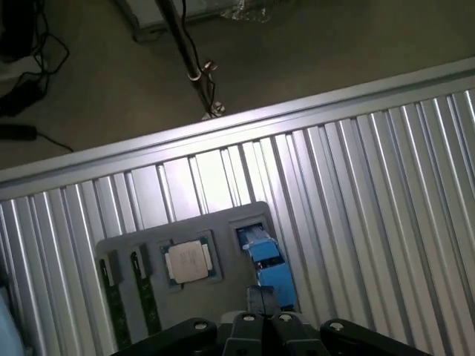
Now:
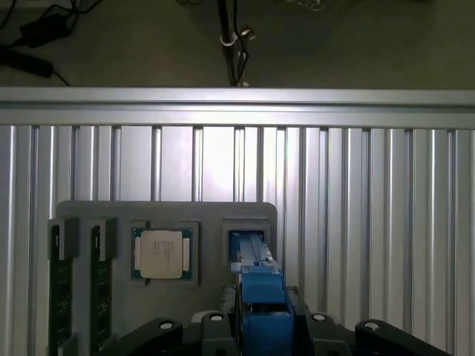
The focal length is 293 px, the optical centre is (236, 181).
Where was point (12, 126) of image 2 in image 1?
[44, 192]
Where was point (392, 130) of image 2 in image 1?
[341, 121]
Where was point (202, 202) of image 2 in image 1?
[209, 214]
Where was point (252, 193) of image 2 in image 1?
[246, 196]
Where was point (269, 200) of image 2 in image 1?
[260, 199]
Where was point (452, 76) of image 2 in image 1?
[398, 49]
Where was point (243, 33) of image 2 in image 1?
[206, 66]
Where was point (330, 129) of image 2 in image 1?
[293, 132]
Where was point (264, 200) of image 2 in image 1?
[257, 200]
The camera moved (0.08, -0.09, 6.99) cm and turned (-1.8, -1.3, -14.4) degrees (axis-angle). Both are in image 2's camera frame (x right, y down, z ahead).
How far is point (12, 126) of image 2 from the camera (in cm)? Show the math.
Same point in image 1: (44, 192)
Lens distortion: small
With the camera's turn undone = (44, 192) rotated by (1.8, 1.3, 14.4) degrees = (57, 136)
Shift in x = 57 - 12 = 45 px
Pixels from centre = 57 - 236 = -179 px
Depth = (focal length * move right - pixels from centre * move ahead) / shift = (293 * 0.08 - (-179) * 6.99) / 45 = (23.44 - (-1251.21)) / 45 = 1274.65 / 45 = 28.3 cm
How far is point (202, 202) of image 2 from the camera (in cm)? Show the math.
Same point in image 1: (209, 214)
Lens distortion: small
With the camera's turn undone = (209, 214) rotated by (1.8, 1.3, 14.4) degrees = (210, 198)
Shift in x = 210 - 202 = 8 px, too small to triangulate
Depth by eye ~ 26.8 cm
